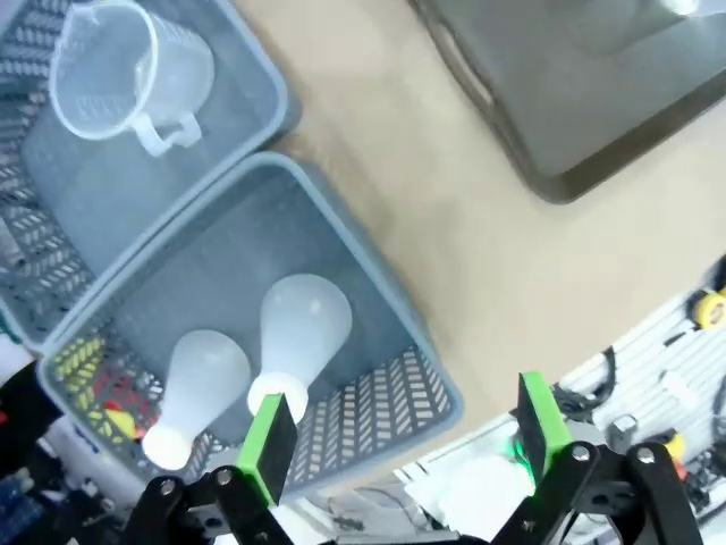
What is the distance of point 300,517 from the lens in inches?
28.88

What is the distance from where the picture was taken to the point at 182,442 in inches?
11.16

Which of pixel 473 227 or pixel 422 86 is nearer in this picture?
pixel 422 86

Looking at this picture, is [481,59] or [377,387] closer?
[481,59]

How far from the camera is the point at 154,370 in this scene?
0.41 meters

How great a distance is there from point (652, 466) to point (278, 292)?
12.25 inches

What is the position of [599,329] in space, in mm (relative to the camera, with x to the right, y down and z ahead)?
(253, 55, 394)

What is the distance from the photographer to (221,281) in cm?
37.5

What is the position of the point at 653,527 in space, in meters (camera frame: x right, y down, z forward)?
(0.067, 0.057, 0.065)

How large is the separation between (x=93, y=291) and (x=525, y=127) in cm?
36.7

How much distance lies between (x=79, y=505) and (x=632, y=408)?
8.241 feet

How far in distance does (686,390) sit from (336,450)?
61.9 centimetres

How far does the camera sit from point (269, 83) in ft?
1.02

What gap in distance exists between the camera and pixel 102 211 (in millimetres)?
352

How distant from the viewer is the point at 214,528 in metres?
0.09

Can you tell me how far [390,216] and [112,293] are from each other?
23.6cm

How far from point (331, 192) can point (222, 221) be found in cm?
11.4

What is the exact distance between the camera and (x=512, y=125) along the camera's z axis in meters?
0.32

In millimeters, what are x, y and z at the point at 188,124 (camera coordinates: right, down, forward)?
(-142, -124, 294)

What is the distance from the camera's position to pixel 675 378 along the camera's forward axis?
54.4cm
